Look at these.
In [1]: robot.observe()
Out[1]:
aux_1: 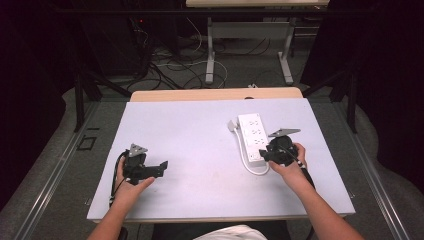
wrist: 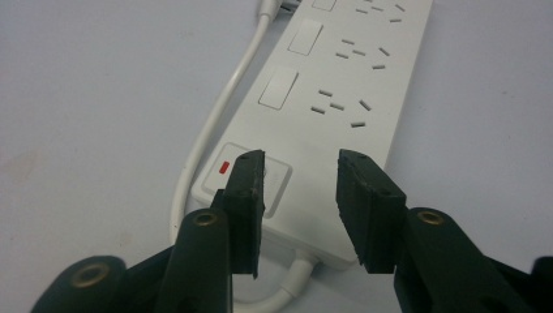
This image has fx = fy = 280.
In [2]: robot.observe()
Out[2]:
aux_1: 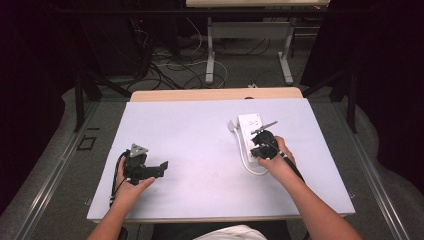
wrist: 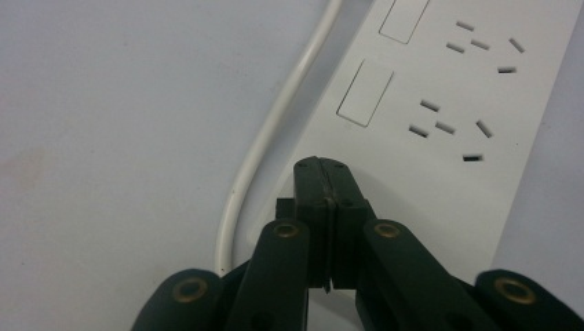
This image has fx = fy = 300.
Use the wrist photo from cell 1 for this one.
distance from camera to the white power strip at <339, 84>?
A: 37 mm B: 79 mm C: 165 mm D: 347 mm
C: 165 mm
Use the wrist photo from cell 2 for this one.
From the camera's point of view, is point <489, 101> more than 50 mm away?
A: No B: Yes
B: Yes
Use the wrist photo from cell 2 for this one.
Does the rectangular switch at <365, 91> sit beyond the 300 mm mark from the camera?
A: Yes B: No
B: No
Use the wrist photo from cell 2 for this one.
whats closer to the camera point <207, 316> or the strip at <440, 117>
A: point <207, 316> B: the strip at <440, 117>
A: point <207, 316>
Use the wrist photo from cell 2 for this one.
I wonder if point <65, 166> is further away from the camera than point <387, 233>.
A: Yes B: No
A: Yes
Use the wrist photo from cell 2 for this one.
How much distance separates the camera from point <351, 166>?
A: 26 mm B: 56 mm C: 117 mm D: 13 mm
C: 117 mm
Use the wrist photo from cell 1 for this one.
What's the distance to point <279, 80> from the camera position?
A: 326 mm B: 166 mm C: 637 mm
B: 166 mm
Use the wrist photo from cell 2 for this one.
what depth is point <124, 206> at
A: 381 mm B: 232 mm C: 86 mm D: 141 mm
D: 141 mm
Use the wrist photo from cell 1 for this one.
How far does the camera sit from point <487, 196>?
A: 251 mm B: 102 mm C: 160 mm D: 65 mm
C: 160 mm
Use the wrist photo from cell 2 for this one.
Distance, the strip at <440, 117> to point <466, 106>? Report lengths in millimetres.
12 mm.
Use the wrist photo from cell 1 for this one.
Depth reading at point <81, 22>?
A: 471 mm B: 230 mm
B: 230 mm
